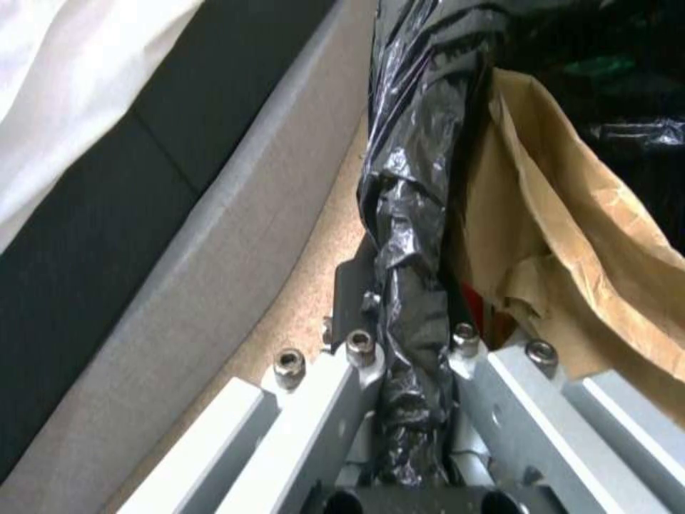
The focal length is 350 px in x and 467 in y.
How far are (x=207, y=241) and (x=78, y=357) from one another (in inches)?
6.90

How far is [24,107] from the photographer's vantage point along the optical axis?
0.925 ft

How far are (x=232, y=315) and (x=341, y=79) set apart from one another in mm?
336

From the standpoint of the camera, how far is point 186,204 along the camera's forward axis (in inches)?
17.33

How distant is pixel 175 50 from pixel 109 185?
0.13 meters

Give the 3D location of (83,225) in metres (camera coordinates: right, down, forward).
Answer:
(-0.272, -0.027, 0.362)

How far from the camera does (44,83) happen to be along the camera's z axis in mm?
290

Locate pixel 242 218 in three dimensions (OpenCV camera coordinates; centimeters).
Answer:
(-13.5, -4.2, 47.2)

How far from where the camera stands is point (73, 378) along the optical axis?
0.40 metres

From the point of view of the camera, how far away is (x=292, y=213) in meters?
0.55

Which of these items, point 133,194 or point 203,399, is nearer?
point 133,194

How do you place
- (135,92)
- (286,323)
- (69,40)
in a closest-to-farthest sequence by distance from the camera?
(69,40), (135,92), (286,323)

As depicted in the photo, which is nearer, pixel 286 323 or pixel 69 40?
pixel 69 40

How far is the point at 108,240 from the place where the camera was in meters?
0.39

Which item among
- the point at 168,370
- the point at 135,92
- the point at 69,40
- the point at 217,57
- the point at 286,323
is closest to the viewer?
the point at 69,40

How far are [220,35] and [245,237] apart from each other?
0.19 metres

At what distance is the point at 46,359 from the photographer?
375 mm

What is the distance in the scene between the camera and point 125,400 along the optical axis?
0.46 metres

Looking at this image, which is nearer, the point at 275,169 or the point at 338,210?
the point at 275,169

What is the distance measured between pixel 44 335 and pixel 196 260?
164 mm

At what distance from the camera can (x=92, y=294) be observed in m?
0.39

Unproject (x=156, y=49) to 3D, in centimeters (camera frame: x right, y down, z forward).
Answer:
(-19.1, -16.2, 35.5)

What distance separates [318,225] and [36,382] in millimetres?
409
